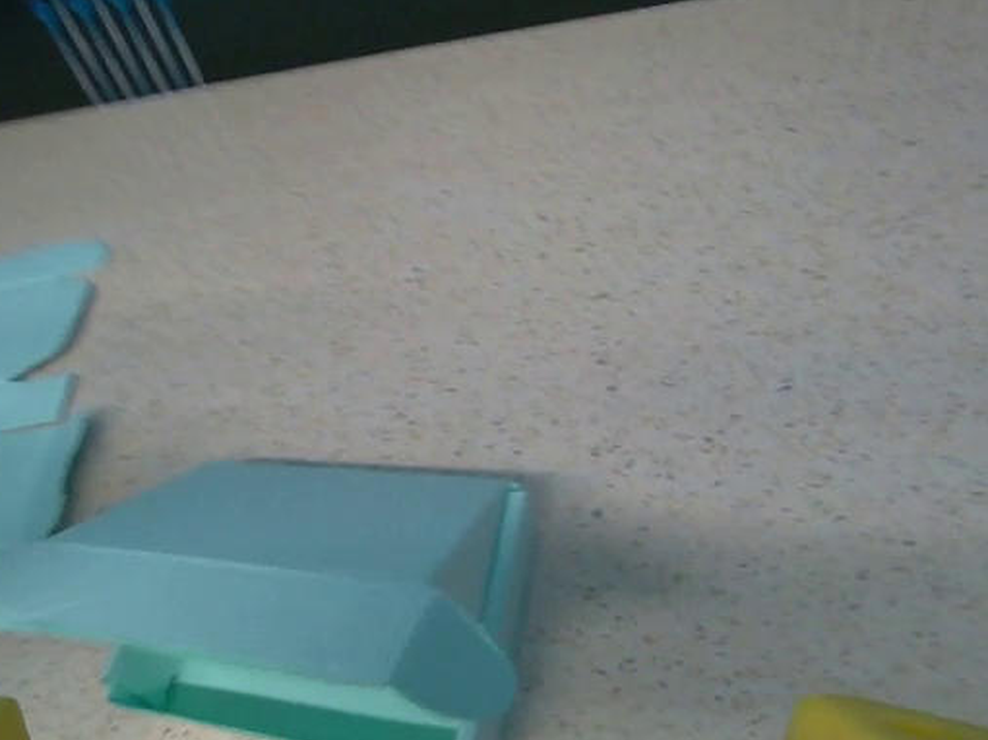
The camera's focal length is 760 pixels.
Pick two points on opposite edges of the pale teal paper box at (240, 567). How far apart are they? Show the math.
Actual span ≈ 11.2 cm
Endpoints: (211, 722), (261, 461)
Span in pixels = √((261 − 211)² + (722 − 461)²) = 266 px
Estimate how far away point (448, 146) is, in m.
0.50
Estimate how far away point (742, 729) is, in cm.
26.1
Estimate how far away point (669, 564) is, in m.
0.30
